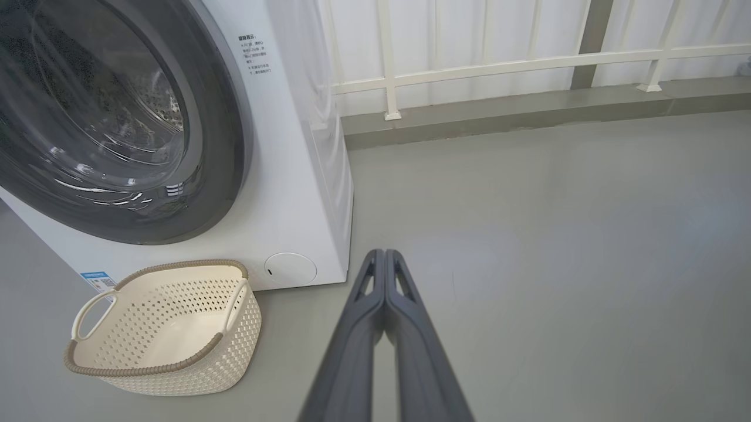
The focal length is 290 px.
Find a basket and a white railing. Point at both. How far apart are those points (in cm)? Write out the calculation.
Basket: pixel (168, 346), depth ≈ 56.0 cm
White railing: pixel (658, 54), depth ≈ 104.5 cm
Difference across the image ≈ 173.8 cm
Depth difference = 104.5 − 56.0 = 48.5 cm
Total distance = √(difference across the image² + depth difference²) = √(173.8² + 48.5²) = 180.4 cm
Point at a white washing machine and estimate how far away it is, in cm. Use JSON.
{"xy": [173, 153], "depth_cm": 44.6}
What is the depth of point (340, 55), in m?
1.070
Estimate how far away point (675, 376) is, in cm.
38.9
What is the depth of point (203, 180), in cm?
41.6
